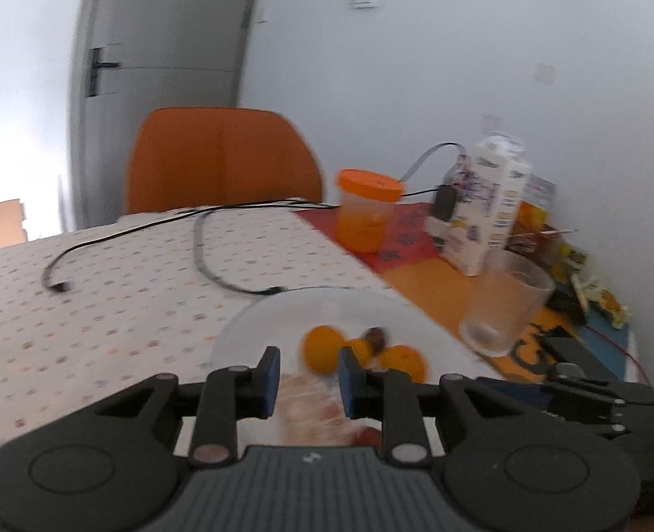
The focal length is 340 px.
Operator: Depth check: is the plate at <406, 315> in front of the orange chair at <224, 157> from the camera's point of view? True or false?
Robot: True.
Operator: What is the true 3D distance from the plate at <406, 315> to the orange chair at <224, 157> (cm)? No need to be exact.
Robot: 60 cm.
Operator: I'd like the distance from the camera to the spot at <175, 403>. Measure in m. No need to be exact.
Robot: 0.08 m.
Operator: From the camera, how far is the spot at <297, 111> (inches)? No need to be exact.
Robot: 50 in.
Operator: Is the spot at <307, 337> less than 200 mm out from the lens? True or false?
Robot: False.
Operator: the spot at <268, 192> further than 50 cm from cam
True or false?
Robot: True.
